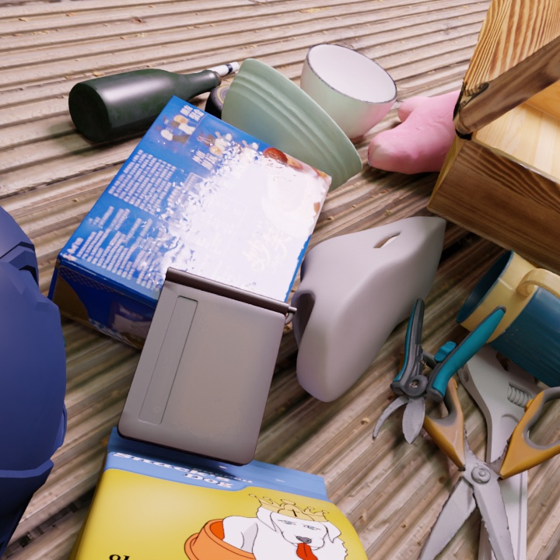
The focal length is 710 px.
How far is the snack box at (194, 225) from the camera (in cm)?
56.9
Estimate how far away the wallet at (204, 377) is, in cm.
46.9
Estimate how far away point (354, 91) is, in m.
0.81
